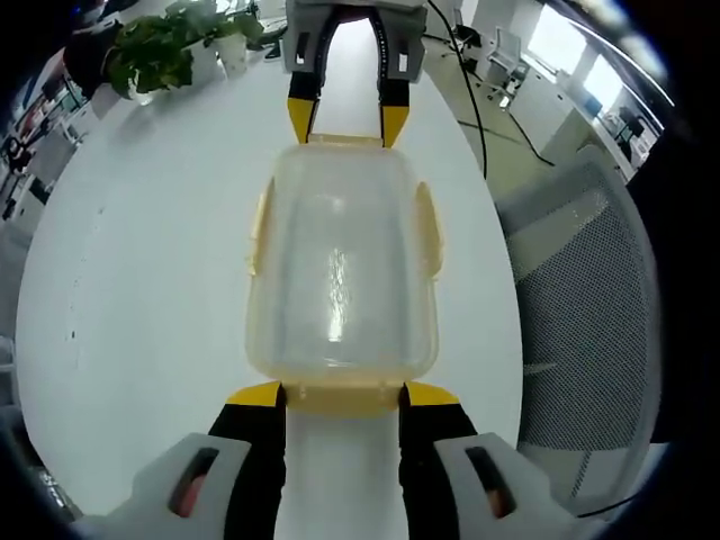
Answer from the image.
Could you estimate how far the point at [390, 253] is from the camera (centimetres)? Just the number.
19.0

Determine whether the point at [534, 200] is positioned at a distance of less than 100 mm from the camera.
no

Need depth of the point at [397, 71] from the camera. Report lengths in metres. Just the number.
0.123

